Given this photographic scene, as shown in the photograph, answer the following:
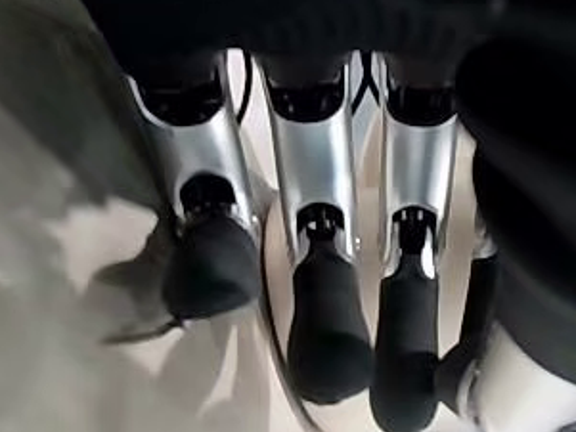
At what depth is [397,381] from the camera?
0.408ft

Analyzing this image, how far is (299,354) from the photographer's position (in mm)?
117

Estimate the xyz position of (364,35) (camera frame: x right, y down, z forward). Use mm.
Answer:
(9, -20, 70)

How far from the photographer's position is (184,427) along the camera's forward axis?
10.7 cm

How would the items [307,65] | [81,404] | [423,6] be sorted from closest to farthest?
[423,6], [81,404], [307,65]

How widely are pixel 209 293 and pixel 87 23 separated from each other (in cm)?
4.9

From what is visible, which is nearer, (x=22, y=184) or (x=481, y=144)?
(x=481, y=144)

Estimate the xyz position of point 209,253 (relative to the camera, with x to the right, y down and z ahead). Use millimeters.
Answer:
(-14, 7, 116)

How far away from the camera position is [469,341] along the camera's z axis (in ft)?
0.369

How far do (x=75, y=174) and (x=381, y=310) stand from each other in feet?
0.235

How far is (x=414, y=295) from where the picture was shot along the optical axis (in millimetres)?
137

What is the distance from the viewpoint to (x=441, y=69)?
0.110m

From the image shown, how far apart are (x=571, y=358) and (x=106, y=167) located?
7.9cm

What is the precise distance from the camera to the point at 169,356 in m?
0.108

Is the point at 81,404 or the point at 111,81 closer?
the point at 81,404

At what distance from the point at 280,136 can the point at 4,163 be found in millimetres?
53

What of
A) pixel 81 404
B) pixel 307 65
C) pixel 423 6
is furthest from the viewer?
pixel 307 65

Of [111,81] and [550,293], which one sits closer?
[550,293]

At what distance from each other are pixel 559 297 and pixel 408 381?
2.72 inches

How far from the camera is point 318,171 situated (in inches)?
5.01

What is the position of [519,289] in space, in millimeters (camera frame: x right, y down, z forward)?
(27, 8, 67)

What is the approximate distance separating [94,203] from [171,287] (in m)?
0.021

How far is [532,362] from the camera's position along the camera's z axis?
0.075 meters
